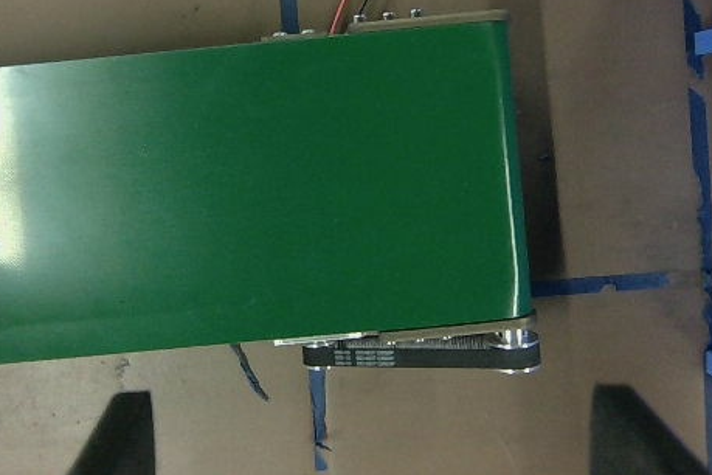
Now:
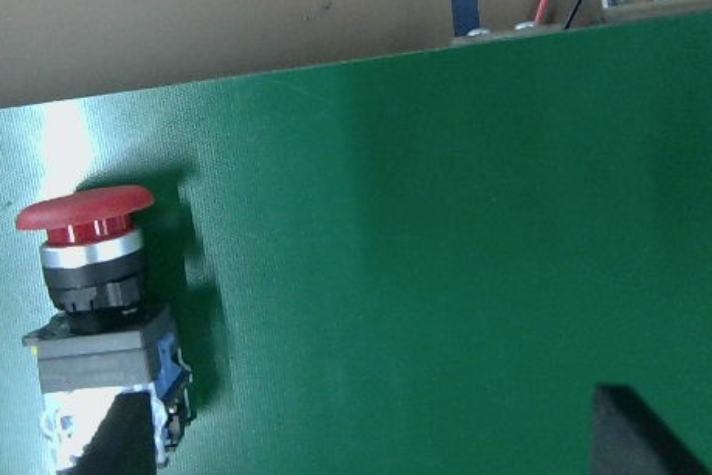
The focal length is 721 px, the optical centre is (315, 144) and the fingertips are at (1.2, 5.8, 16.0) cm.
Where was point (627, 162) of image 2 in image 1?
[356, 122]
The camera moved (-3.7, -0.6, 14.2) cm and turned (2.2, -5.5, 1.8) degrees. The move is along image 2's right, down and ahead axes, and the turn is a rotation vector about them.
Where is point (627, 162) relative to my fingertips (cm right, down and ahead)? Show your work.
Match in image 1: (356, 122)
Lens distortion: small
Corrected for the turn = (356, 122) rotated by (-2.2, 5.5, -1.8) degrees = (426, 147)
Shift in x = 426 - 627 = -201 px
Pixels from centre = 426 - 315 = 111 px
Depth = (focal length * move right - pixels from centre * move ahead) / shift = (721 * (-3.7) - 111 * 14.2) / (-201) = (-2667.7 - 1576.2) / (-201) = -4243.9 / (-201) = 21.1 cm
Right of the camera = (x - centre x) * depth / focal length = (627 - 315) * 21.1 / 721 = 9.1 cm
Down from the camera = (y - centre y) * depth / focal length = (162 - 144) * 21.1 / 721 = 0.5 cm
Offset = (right, down, depth) - fingertips = (9.1, 0.5, 21.1) - (1.2, 5.8, 16.0) = (7.9, -5.3, 5.1) cm
Would the fingertips close on that exact spot? no
